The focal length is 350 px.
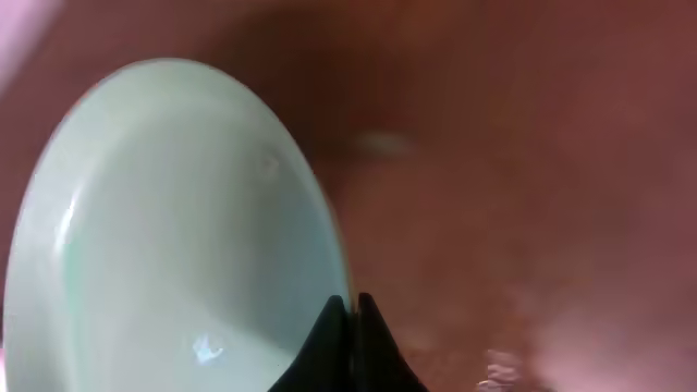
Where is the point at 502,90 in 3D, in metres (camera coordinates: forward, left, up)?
(0.243, -0.109, 0.072)

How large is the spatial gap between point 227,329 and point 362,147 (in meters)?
0.173

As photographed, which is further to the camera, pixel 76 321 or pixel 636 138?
pixel 636 138

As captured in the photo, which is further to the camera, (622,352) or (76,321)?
(622,352)

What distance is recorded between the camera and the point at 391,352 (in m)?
0.064

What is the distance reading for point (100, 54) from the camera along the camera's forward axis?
345mm

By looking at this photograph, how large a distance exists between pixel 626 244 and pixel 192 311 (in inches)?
9.60

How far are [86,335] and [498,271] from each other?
0.748 ft

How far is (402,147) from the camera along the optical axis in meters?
0.256

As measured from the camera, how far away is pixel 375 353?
6.4 cm

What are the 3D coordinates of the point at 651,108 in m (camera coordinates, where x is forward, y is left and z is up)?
(0.219, -0.192, 0.054)

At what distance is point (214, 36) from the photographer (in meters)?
0.309

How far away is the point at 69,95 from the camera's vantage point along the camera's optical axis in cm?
35.3

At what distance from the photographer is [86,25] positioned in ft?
1.161

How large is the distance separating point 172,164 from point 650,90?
27.7cm

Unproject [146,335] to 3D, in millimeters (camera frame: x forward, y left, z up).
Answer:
(135, 77, -55)

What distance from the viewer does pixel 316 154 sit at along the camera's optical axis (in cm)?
27.3

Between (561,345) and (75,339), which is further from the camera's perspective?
(561,345)

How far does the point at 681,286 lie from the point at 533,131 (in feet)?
0.405

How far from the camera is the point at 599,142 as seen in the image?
22.5 cm

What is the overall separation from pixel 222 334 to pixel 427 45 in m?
0.234
